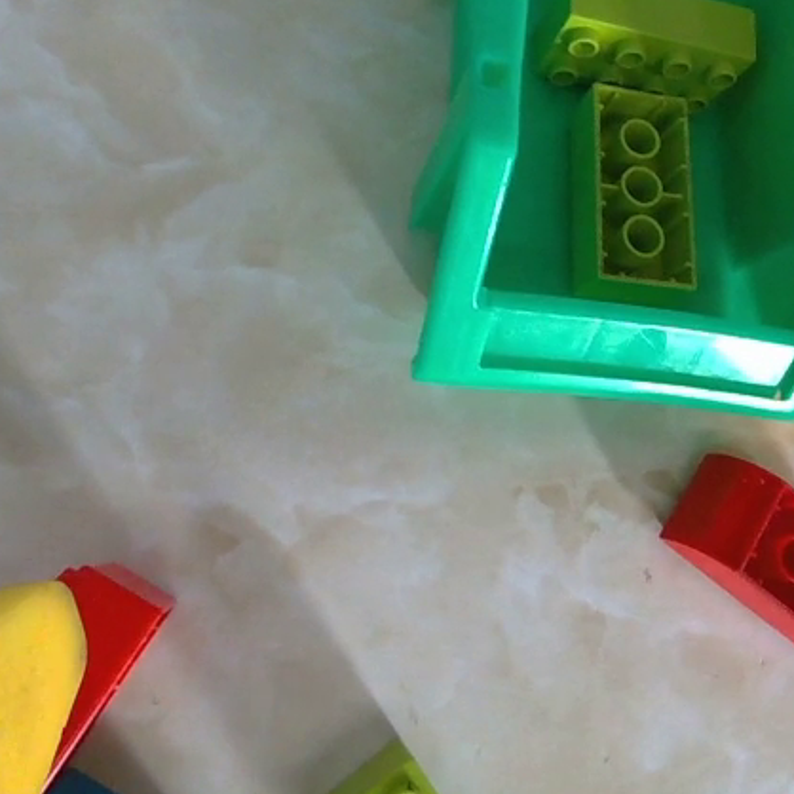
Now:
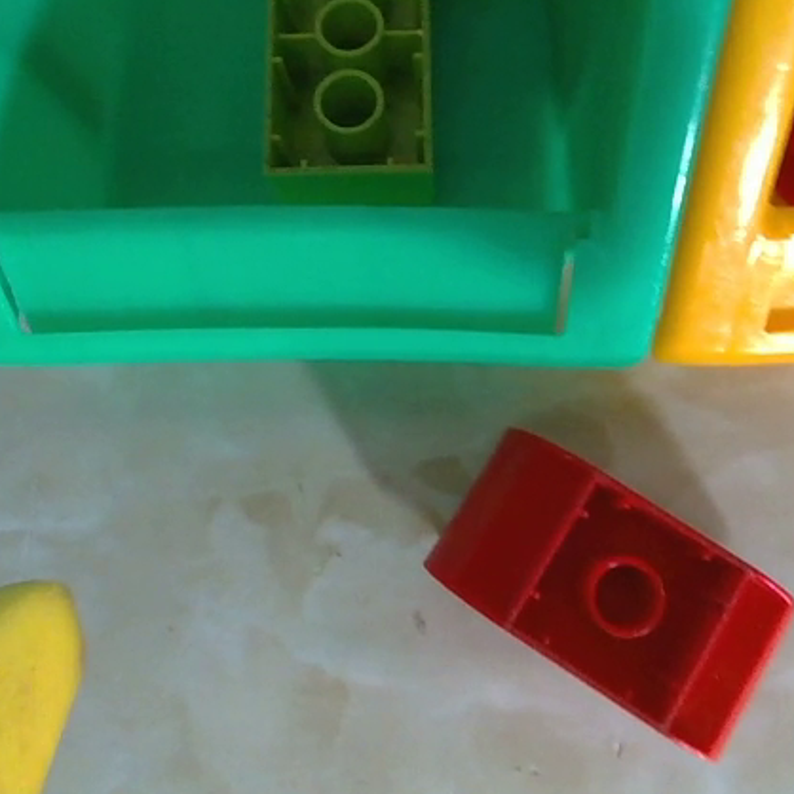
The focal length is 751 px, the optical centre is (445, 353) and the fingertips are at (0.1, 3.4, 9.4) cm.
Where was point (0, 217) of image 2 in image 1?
[495, 294]
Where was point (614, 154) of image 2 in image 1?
out of view
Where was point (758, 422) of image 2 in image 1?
out of view
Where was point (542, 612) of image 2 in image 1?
[756, 565]
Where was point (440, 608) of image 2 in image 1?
[661, 567]
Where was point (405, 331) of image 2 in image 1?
[698, 390]
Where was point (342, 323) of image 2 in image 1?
[664, 381]
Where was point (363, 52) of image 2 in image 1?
[651, 205]
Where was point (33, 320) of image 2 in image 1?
[484, 359]
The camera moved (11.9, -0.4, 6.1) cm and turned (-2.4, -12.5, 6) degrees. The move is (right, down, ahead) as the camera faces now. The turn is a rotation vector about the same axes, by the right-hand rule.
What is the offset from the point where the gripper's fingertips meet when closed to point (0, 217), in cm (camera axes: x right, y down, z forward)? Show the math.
Match in image 1: (495, 294)
Lens distortion: small
With the camera's turn undone = (495, 294) rotated by (2.4, 12.5, -6) degrees = (656, 245)
Shift in x = 656 − 0 = 656 px
Pixels from centre = 656 − 445 = 211 px
Depth = (focal length × move right − pixels from centre × move ahead) / shift = (751 × 11.9 − 211 × 6.1) / 656 = (8936.9 − 1287.1) / 656 = 7649.8 / 656 = 11.7 cm
Right of the camera = (x − centre x) × depth / focal length = (0 − 445) × 11.7 / 751 = -6.9 cm
Down from the camera = (y − centre y) × depth / focal length = (217 − 353) × 11.7 / 751 = -2.1 cm
From the fingertips = (right, down, depth) − fingertips = (-6.9, -2.1, 11.7) − (0.1, 3.4, 9.4) = (-7.0, -5.5, 2.3) cm
Between the fingers? no
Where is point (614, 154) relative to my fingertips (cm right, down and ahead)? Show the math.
Match in image 1: out of view, so can't triangulate
Depth ≈ 10.7 cm
Right of the camera = (x − centre x) × depth / focal length = (614 − 445) × 10.7 / 751 = 2.4 cm
Down from the camera = (y − centre y) × depth / focal length = (154 − 353) × 10.7 / 751 = -2.8 cm
From the fingertips = (right, down, depth) − fingertips = (2.4, -2.8, 10.7) − (0.1, 3.4, 9.4) = (2.3, -6.2, 1.3) cm
Between the fingers? no
